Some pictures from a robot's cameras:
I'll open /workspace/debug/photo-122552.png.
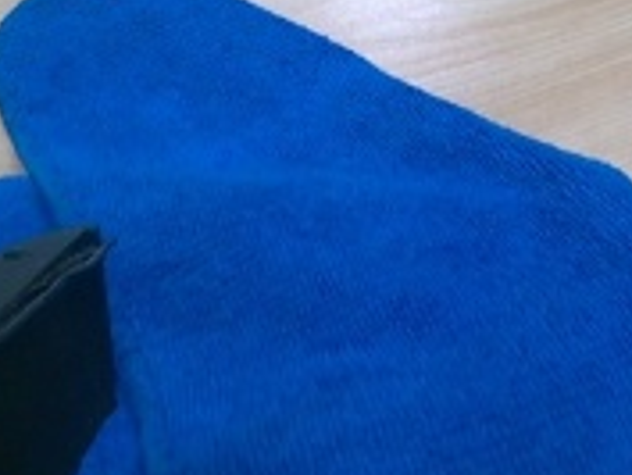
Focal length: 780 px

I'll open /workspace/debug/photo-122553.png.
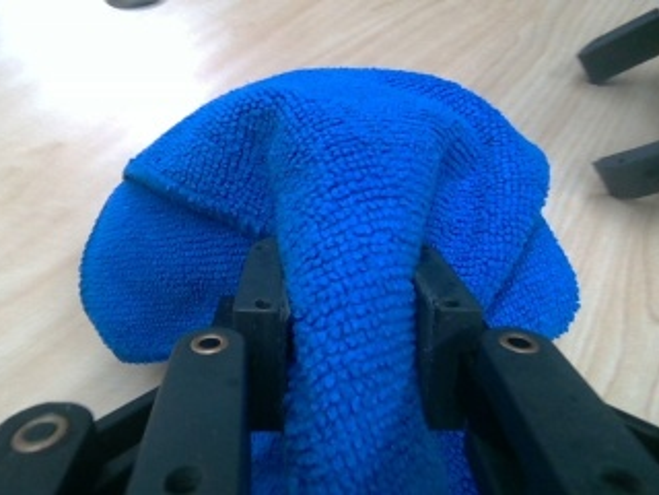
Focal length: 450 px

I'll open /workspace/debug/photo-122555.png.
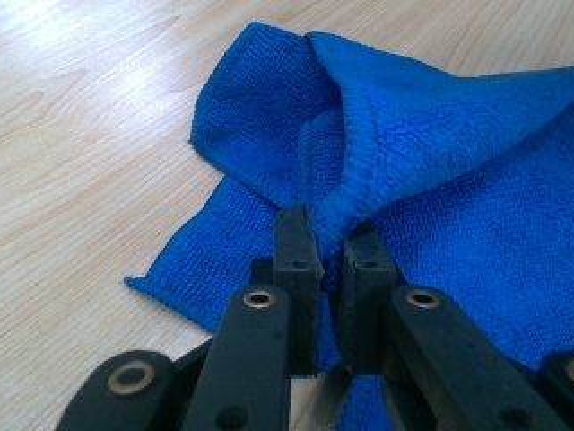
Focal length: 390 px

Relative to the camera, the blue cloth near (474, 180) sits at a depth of 148 millimetres.
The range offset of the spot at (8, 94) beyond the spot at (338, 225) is 100 millimetres.
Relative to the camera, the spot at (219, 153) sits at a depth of 173 millimetres.
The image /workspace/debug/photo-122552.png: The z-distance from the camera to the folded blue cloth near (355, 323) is 162 millimetres.
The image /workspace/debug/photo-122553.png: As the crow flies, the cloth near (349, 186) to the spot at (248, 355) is 39 millimetres.
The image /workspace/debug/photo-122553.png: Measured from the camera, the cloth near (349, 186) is 91 millimetres away.
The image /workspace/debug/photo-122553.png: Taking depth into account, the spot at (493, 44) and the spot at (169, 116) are 214 millimetres apart.
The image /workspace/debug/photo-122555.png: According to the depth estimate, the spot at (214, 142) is 175 millimetres from the camera.
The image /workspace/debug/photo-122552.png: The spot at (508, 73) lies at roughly 223 millimetres from the camera.
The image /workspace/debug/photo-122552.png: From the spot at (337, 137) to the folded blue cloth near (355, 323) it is 58 millimetres.
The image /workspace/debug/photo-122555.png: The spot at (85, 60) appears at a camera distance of 214 millimetres.
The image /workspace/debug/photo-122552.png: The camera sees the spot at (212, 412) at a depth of 150 millimetres.
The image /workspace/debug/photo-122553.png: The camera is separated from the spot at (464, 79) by 278 millimetres.
